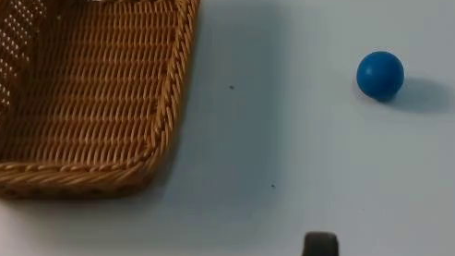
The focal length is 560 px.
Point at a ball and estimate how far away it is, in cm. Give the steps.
Position in the image: (380, 75)
Endpoints: (358, 65), (403, 85)
Size in the image = √((403 - 358)² + (85 - 65)²) = 49 px
Physical size ≈ 4.4 cm
Distance = focal length × physical size / size in the image = 560 × 4.4 / 49 = 50.3 cm
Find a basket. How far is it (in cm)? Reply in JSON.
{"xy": [89, 69], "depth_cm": 54.4}
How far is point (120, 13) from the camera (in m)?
0.596
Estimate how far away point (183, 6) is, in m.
0.536
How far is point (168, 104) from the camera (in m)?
0.471
